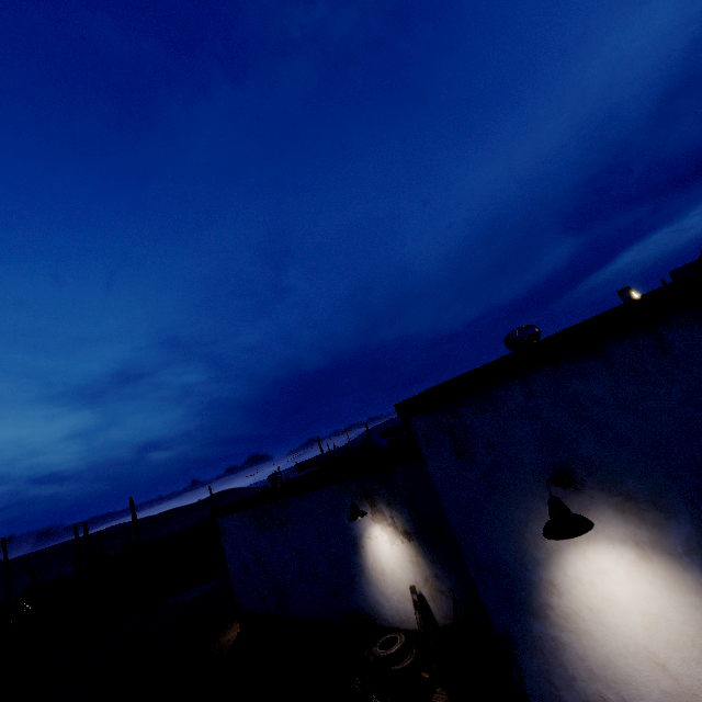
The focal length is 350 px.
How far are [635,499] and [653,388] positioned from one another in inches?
43.2

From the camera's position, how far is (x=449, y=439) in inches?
185

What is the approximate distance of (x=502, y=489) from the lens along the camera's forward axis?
425 centimetres

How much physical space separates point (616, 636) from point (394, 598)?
16.4 feet

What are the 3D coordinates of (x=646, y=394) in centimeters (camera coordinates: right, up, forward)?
(277, -41, 329)

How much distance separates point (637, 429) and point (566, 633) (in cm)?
246

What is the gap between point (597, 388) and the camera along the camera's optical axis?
3547mm

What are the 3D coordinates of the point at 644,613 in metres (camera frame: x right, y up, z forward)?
(2.85, -2.55, 3.41)

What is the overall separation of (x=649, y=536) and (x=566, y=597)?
1.17 m

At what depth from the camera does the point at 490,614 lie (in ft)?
14.6

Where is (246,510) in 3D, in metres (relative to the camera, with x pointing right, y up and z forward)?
(-3.44, -5.24, 11.53)

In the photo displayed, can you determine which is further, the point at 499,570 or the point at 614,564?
the point at 499,570

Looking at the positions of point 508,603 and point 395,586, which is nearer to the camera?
point 508,603

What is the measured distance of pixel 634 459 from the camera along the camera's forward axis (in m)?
3.38

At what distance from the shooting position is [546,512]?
394 cm

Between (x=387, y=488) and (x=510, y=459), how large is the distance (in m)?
3.88

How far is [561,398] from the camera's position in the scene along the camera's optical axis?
12.4ft

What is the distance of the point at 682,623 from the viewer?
322 centimetres

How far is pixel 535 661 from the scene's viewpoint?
13.5 ft

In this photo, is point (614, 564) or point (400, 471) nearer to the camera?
point (614, 564)

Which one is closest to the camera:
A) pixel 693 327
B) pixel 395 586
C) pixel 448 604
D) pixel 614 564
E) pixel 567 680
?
pixel 693 327

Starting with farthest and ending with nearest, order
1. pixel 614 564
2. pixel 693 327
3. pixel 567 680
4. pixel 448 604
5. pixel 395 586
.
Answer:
1. pixel 395 586
2. pixel 448 604
3. pixel 567 680
4. pixel 614 564
5. pixel 693 327

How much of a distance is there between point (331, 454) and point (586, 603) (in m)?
9.96
